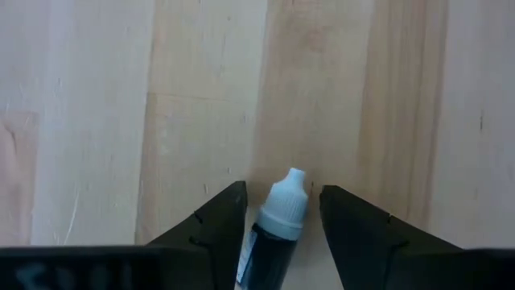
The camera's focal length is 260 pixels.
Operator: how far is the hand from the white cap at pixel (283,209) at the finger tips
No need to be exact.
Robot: 0.01 metres
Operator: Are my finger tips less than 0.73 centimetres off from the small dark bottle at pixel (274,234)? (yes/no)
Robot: No
